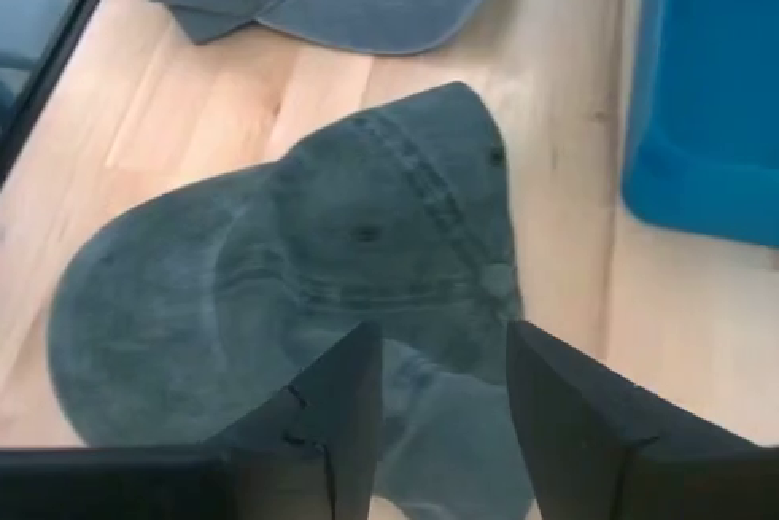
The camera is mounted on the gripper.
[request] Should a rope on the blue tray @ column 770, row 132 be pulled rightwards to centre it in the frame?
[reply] no
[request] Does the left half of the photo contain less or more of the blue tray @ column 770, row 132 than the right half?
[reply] less
